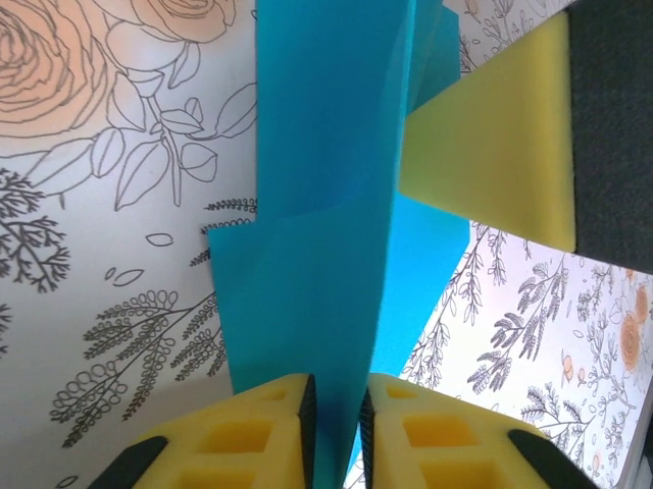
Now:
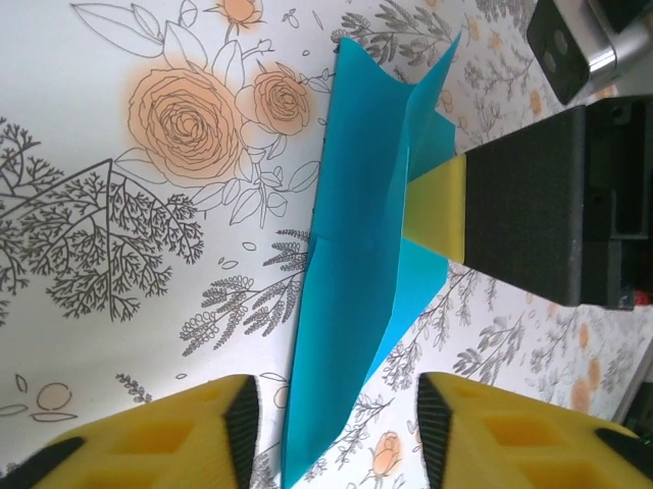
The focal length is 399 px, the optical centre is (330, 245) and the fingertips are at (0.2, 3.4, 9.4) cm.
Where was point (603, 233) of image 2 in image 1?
out of view
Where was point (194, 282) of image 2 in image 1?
[62, 322]
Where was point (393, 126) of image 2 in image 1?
[374, 12]
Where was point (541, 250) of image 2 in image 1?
out of view
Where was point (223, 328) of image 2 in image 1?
[136, 382]
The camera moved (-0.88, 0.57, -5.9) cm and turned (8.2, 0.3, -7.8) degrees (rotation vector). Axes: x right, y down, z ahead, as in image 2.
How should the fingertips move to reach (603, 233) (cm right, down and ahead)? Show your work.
Match in image 1: out of view, so can't triangulate
Estimated depth ≈ 11.8 cm
Right of the camera = (x - centre x) · depth / focal length = (603 - 330) · 11.8 / 399 = 8.1 cm
Down from the camera = (y - centre y) · depth / focal length = (233 - 245) · 11.8 / 399 = -0.4 cm
Offset = (right, down, depth) - fingertips = (8.1, -0.4, 11.8) - (0.2, 3.4, 9.4) = (7.9, -3.8, 2.4) cm
Between the fingers? no
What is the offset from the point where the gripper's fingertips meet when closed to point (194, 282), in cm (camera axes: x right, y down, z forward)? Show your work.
Match in image 1: (62, 322)
Lens distortion: small
Without the rotation = (62, 322) rotated by (-8.2, -0.3, 7.8) degrees = (38, 344)
Disparity in x = 38 - 194 = -156 px
Pixels from centre = 38 - 330 = -292 px
Depth = (focal length · move right - pixels from centre · move ahead) / disparity = (399 · (-0.88) - (-292) · (-5.9)) / (-156) = (-351.12 - 1722.8) / (-156) = -2073.92 / (-156) = 13.3 cm
Right of the camera = (x - centre x) · depth / focal length = (194 - 330) · 13.3 / 399 = -4.5 cm
Down from the camera = (y - centre y) · depth / focal length = (282 - 245) · 13.3 / 399 = 1.2 cm
Offset = (right, down, depth) - fingertips = (-4.5, 1.2, 13.3) - (0.2, 3.4, 9.4) = (-4.7, -2.2, 3.9) cm
Between the fingers? no
